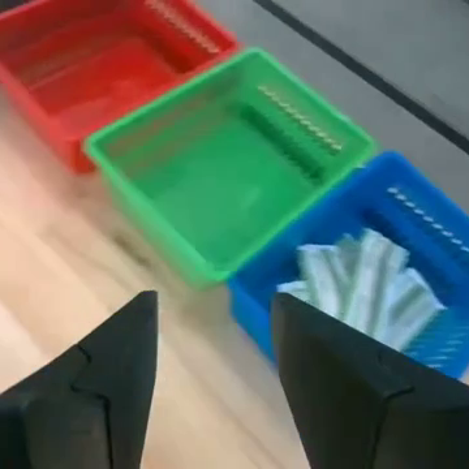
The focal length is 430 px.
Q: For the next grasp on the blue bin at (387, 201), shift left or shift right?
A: It's right for the blue bin at (387, 201).
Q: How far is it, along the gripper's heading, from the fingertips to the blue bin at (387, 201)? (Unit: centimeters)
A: 18.2 cm from the fingertips.
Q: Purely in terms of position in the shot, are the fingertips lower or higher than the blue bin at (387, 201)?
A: The fingertips are lower in the shot.
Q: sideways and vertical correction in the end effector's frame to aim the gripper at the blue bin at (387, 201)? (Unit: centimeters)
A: Shift 13.3 cm to the right and 2.3 cm down.
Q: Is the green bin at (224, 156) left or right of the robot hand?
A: right
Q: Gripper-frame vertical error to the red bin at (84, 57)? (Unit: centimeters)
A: The TCP, moving up or down in gripper coordinates to center on the red bin at (84, 57), needs to go 7.0 cm up.
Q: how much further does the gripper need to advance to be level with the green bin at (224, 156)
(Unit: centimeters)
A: It's 22.4 cm.
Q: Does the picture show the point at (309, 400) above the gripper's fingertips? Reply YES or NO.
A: NO.
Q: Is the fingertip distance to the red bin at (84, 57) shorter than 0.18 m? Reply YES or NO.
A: NO
